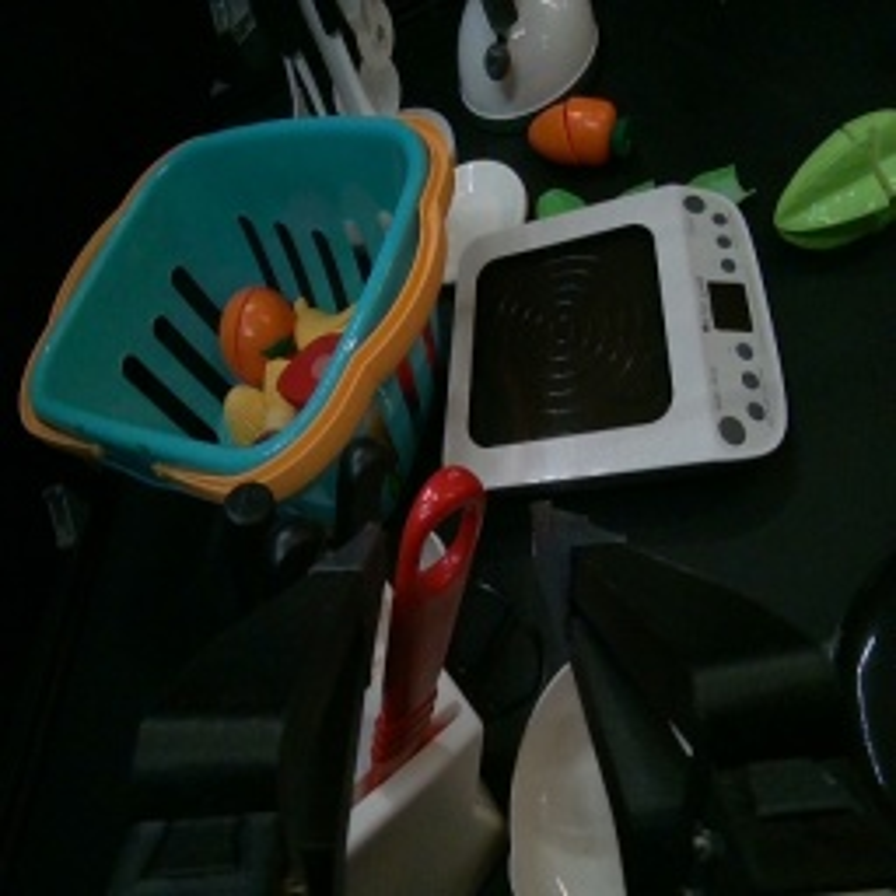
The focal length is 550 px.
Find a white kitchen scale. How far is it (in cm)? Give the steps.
Pixel: (614, 334)
Opposite edges: (451, 352), (768, 317)
Span in pixels = √((768 - 451)² + (352 - 317)²) = 319 px
True span ≈ 17.9 cm
Depth = focal length × true span / span in pixels = 550 × 17.9 / 319 = 30.9 cm
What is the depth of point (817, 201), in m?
0.32
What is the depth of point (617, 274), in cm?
33.0
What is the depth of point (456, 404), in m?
0.33
